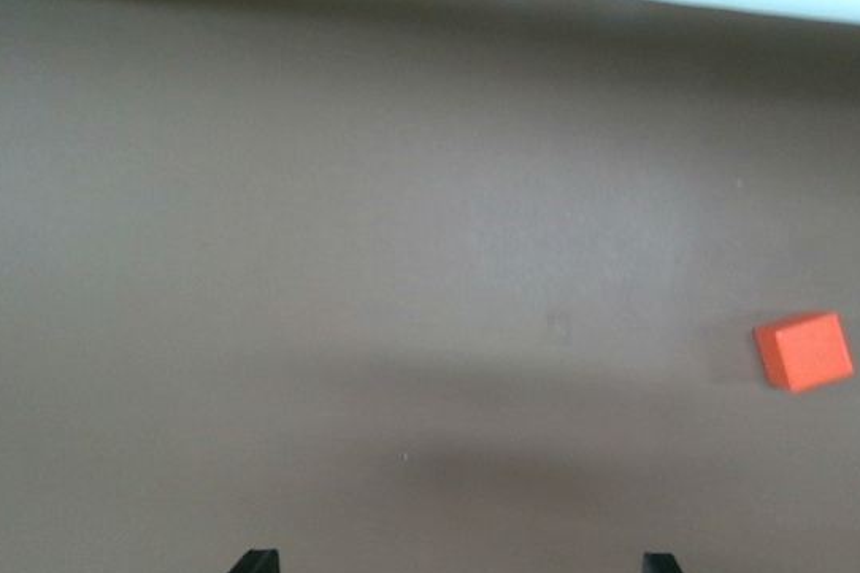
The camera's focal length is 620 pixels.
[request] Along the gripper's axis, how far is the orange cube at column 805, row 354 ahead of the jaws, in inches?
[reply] 12.1 inches.
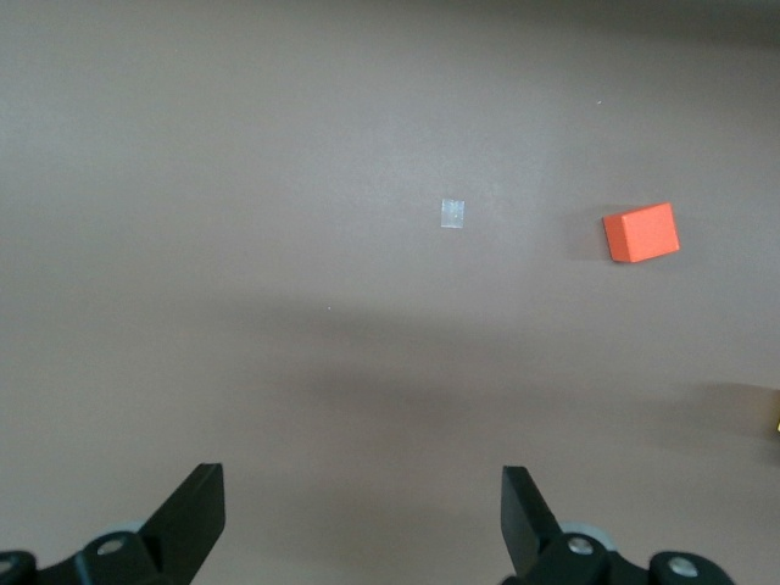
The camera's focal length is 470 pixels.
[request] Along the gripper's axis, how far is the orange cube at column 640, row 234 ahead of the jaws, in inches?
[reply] 12.3 inches.
